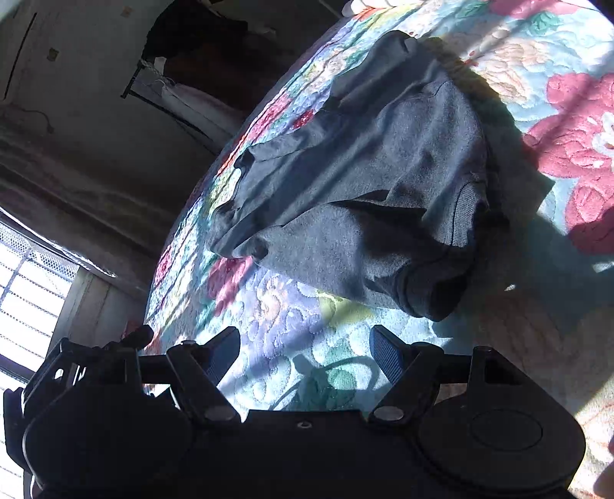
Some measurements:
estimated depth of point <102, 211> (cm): 108
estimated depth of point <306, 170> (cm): 32
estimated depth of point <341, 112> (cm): 29
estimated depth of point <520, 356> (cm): 11
